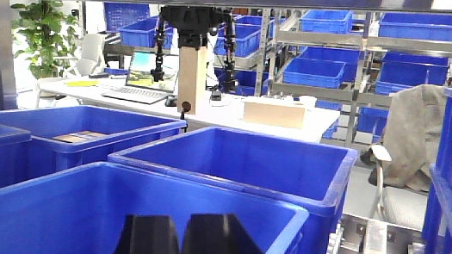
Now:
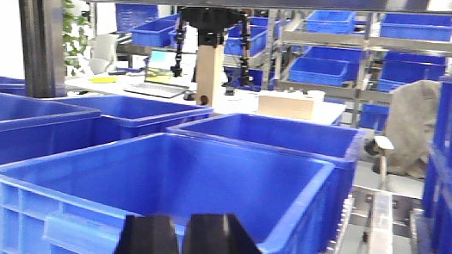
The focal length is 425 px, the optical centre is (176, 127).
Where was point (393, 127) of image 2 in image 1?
[392, 136]
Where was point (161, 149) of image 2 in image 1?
[97, 184]
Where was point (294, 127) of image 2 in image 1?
[274, 145]
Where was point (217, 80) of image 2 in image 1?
[200, 85]
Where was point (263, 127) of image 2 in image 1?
[239, 145]
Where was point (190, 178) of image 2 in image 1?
hidden
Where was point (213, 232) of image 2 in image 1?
on the gripper
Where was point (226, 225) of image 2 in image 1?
on the gripper
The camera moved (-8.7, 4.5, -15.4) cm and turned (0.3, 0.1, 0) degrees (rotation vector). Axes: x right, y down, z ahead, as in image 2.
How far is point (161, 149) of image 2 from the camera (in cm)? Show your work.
Match in image 1: (97, 184)
Lens distortion: small
Without the rotation = (97, 184) rotated by (-0.3, -0.1, 0) degrees = (96, 186)
Shift in x = 96 - 161 = -65 px
Pixels from centre = 96 - 176 = -80 px
Depth = (focal length × move right - pixels from centre × move ahead) / shift = (425 × (-8.7) - (-80) × (-15.4)) / (-65) = (-3697.5 - 1232) / (-65) = -4929.5 / (-65) = 75.8 cm
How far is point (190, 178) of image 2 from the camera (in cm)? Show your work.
Match in image 1: hidden, so can't triangulate
Estimated depth ≈ 77.6 cm
